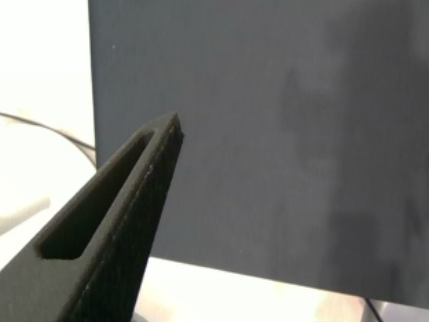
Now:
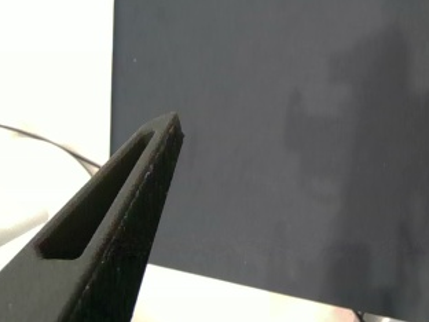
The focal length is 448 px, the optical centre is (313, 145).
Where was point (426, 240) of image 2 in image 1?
[427, 222]
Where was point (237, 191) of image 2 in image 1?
[230, 179]
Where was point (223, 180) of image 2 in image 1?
[215, 168]
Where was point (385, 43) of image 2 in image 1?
[379, 18]
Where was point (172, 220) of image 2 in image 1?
[165, 210]
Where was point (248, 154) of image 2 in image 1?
[239, 140]
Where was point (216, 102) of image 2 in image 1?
[204, 87]
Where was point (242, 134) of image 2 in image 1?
[233, 119]
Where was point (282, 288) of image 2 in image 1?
[281, 275]
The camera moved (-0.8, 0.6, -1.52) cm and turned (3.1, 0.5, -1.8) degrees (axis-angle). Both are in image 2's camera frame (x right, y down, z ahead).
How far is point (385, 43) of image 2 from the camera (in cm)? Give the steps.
In image 1: (379, 18)
Lens distortion: small
Without the rotation = (379, 18) rotated by (-3.1, -0.5, 1.8) degrees = (378, 46)
Disparity in x = 378 − 385 = -7 px, too small to triangulate
Estimated depth ≈ 34.2 cm
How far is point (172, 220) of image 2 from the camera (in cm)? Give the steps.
In image 1: (165, 210)
Lens distortion: small
Without the rotation = (165, 210) rotated by (-3.1, -0.5, 1.8) degrees = (157, 230)
Disparity in x = 157 − 172 = -15 px
Pixels from centre = 157 − 313 = -156 px
Depth = (focal length × move right − pixels from centre × move ahead) ÷ disparity = (448 × (-0.8) − (-156) × (-1.52)) ÷ (-15) = (-358.4 − 237.12) ÷ (-15) = -595.52 ÷ (-15) = 39.7 cm
